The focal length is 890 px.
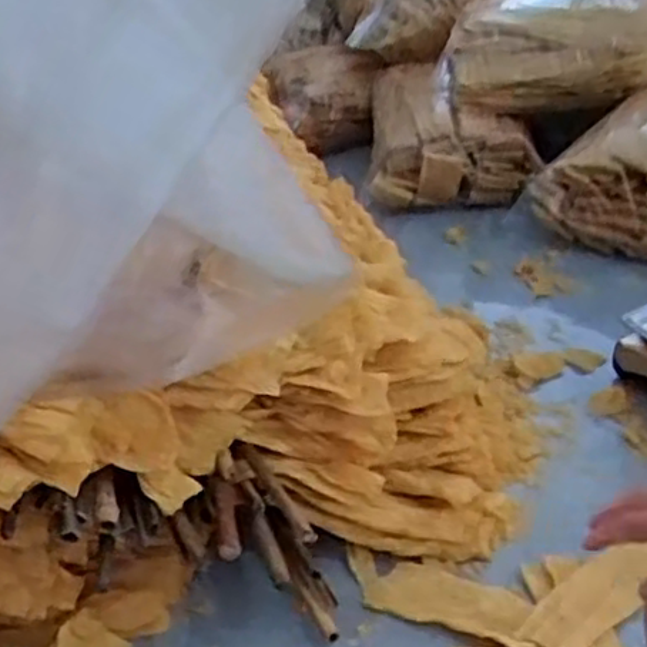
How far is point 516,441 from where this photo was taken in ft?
3.94

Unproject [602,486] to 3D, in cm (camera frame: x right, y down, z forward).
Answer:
(35.9, 21.0, 114.3)

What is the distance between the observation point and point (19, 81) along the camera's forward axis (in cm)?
63.4

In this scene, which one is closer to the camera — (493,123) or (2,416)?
(2,416)

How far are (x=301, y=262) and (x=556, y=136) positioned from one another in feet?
3.31

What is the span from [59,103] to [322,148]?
1399 millimetres

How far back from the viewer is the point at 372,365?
3.460ft

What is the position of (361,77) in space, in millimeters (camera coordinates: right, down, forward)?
(81, -526, 1905)

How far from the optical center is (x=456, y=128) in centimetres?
166.4

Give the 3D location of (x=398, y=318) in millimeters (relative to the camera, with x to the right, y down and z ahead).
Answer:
(87, -6, 1037)

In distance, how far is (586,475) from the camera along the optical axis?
1.16 metres

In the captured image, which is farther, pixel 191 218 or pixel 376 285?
pixel 376 285

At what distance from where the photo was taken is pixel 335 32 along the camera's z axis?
2253 millimetres

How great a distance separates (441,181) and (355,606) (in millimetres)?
942

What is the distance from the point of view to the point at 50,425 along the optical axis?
721 mm

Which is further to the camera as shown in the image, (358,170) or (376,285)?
(358,170)

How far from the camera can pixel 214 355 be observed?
0.79 meters

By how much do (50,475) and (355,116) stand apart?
1.41 meters

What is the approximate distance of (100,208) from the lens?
2.242 ft

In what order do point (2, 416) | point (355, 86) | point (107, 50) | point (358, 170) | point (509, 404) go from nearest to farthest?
point (2, 416)
point (107, 50)
point (509, 404)
point (355, 86)
point (358, 170)

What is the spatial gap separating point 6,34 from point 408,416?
65.0cm

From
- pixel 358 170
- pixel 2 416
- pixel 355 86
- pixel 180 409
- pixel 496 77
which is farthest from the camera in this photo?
pixel 358 170

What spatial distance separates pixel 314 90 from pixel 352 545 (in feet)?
3.48
